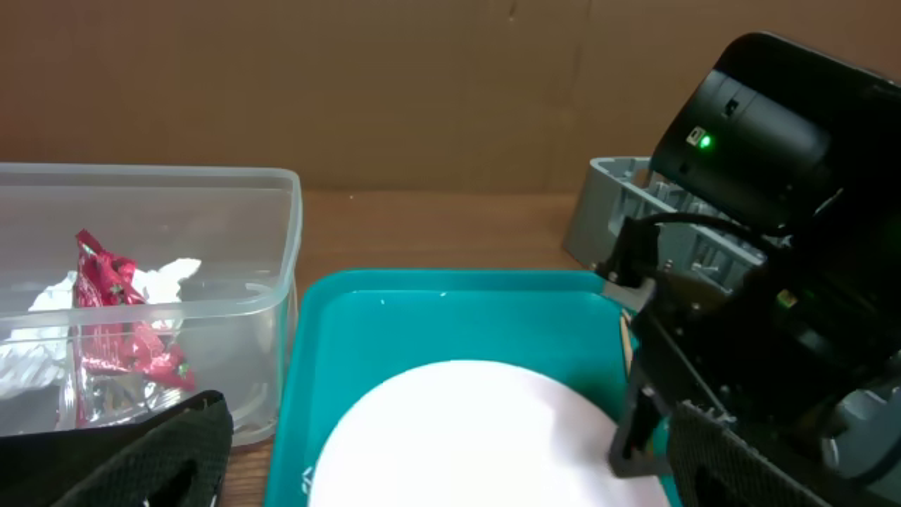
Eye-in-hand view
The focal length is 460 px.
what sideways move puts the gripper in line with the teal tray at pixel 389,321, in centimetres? left: 5.2 centimeters
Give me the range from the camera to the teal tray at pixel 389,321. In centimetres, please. 37.4 centimeters
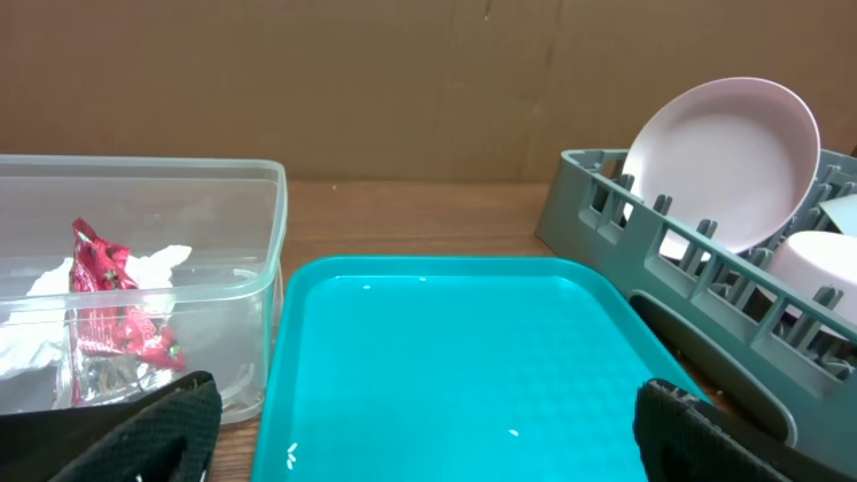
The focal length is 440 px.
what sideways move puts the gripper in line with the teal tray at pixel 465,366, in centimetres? right: 2.7 centimeters
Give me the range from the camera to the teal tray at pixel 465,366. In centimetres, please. 32.7 centimeters
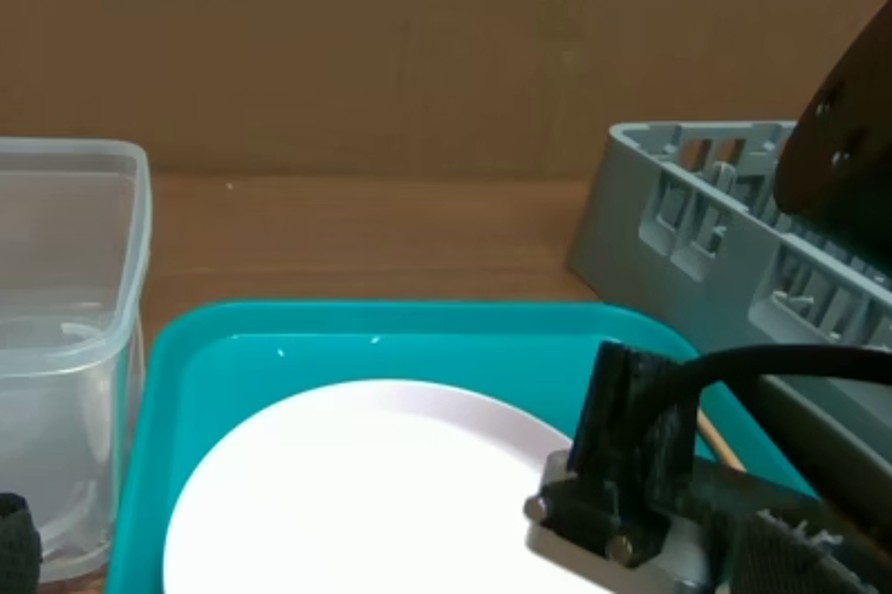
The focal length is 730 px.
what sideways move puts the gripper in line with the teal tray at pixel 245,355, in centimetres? left: 7.8 centimeters
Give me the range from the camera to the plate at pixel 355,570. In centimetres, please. 27.8 centimeters
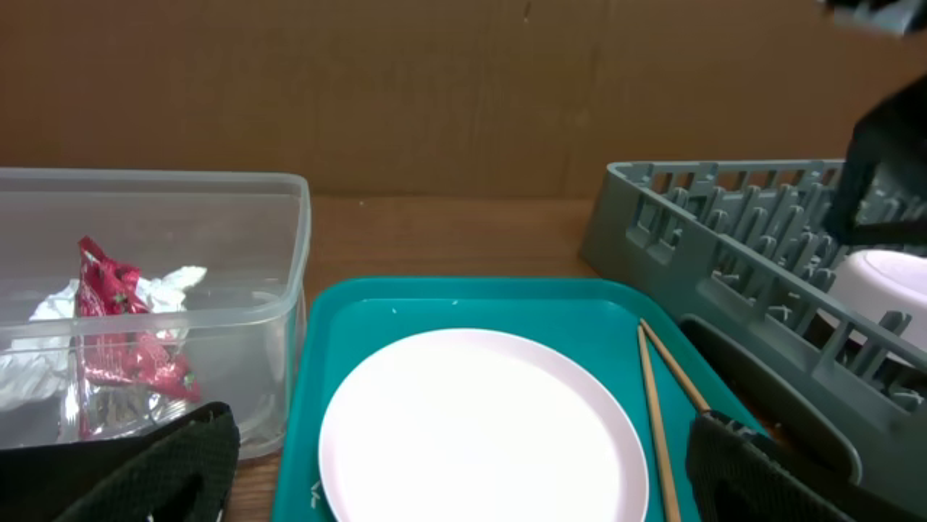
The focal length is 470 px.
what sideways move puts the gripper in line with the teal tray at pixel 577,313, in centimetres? right: 10.0 centimeters
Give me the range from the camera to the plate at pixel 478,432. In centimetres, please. 29.2 centimeters
